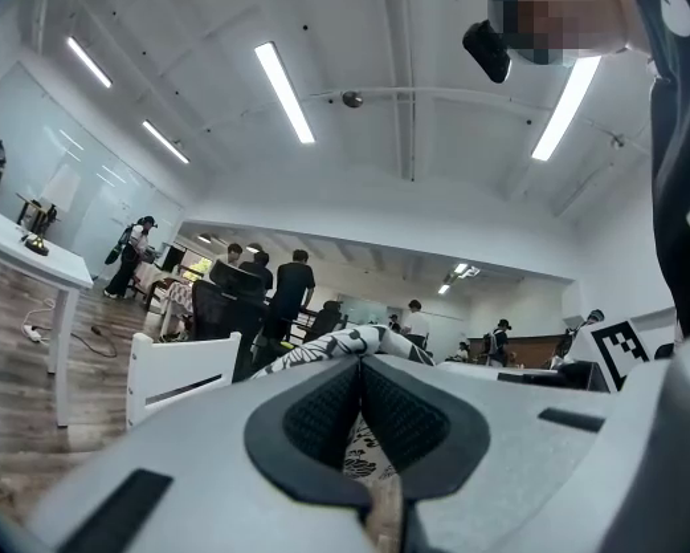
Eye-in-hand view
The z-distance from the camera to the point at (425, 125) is 77.3 inches.
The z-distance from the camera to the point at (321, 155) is 129.4 inches.
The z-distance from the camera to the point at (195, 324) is 45.4 inches.
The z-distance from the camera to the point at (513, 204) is 94.3 inches.
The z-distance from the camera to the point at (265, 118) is 105.4 inches.
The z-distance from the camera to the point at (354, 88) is 74.9 inches.
